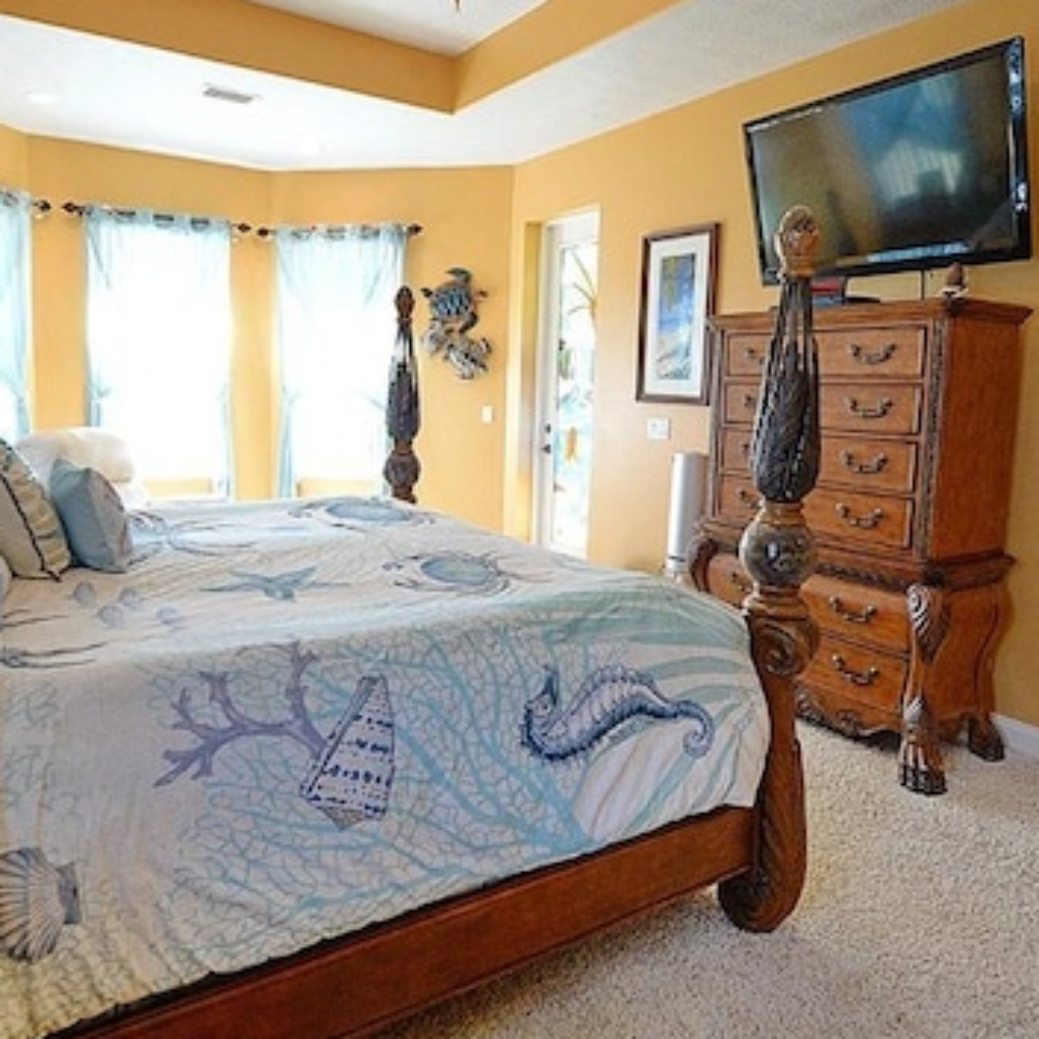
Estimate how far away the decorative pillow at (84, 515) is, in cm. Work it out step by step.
Endpoints: (71, 460), (114, 573)
Real size ≈ 30.4 cm
Size in pixels = √((114 - 71)² + (573 - 460)²) = 121 px
Focal length ≈ 790 px
Distance = focal length · real size / size in pixels = 790 · 30.4 / 121 = 198.5 cm
